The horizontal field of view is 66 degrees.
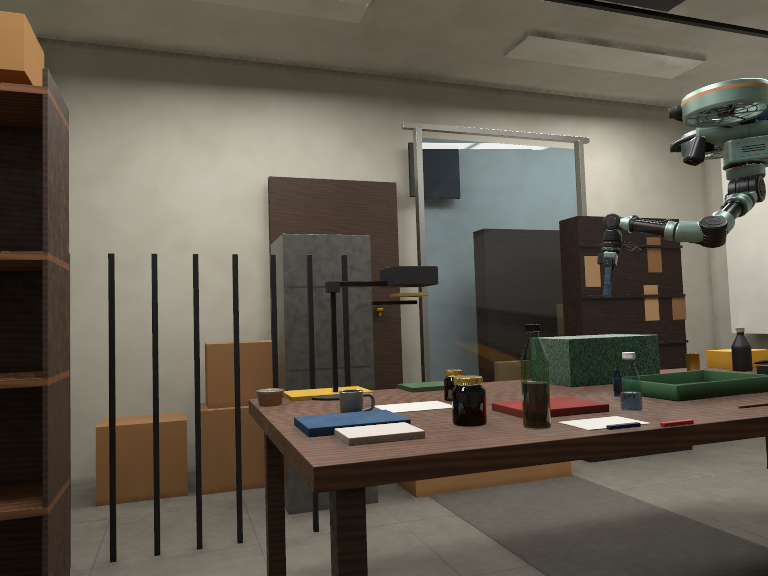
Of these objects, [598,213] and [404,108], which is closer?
[404,108]

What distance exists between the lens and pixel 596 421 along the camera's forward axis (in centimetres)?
148.0

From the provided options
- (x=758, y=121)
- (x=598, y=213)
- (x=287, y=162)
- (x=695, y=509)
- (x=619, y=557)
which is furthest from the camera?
(x=598, y=213)

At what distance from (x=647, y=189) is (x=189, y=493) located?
4733 millimetres

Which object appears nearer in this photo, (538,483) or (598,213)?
(538,483)

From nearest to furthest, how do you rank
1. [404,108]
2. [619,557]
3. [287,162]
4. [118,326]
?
1. [619,557]
2. [118,326]
3. [287,162]
4. [404,108]

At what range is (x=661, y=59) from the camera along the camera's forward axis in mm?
4616

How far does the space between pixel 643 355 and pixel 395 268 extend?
1.04m

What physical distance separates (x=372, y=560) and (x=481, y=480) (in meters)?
1.18

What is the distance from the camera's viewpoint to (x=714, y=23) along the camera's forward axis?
3.86 meters

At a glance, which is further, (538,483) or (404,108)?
(404,108)

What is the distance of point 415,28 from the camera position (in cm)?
407.3

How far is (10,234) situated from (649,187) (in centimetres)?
530.2

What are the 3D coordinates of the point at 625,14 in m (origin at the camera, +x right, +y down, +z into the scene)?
(1.612, -1.825, 3.973)

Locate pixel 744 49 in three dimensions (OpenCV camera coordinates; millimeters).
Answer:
(2764, -1829, 4565)

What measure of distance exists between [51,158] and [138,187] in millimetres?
2474

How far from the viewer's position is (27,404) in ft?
6.62

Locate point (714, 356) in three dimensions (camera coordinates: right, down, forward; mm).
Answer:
(1553, 322, 2797)

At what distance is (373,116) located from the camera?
4786mm

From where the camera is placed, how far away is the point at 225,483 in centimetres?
362.5

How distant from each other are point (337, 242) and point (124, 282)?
1732mm

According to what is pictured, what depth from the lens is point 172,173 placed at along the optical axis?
425.9 cm

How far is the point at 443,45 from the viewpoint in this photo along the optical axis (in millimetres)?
4339
